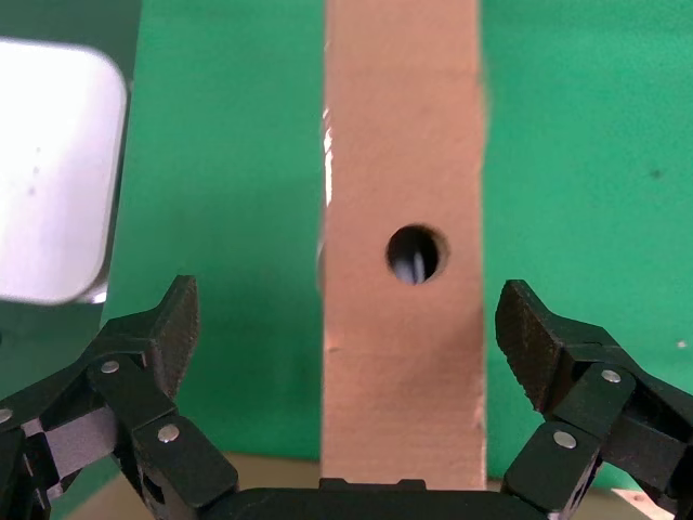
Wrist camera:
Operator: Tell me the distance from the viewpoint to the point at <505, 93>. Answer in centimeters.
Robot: Roughly 41.3 centimeters.
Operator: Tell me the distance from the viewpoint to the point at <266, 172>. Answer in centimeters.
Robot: Roughly 38.9 centimeters.
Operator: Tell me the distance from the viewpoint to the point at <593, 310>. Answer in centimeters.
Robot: Roughly 37.6 centimeters.
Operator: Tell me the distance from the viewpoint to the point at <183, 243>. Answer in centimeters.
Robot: Roughly 38.6 centimeters.
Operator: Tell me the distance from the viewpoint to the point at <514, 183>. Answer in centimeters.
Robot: Roughly 39.7 centimeters.
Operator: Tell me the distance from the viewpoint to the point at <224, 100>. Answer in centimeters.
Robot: Roughly 39.9 centimeters.
